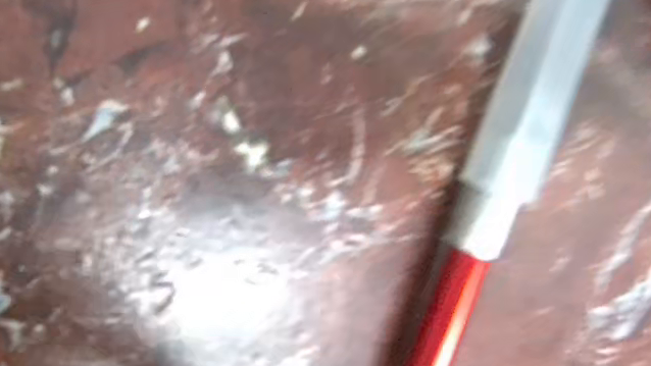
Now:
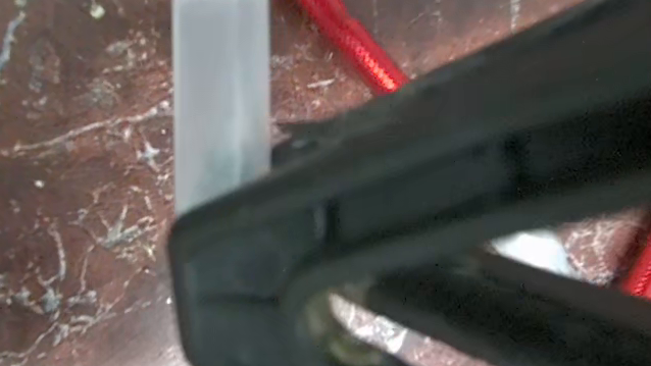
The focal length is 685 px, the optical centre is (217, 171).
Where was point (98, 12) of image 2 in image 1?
out of view
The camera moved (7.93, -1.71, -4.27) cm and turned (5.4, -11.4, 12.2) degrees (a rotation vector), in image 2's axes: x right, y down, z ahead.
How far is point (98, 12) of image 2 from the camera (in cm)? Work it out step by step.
Match in image 1: out of view, so can't triangulate
Depth ≈ 14.8 cm
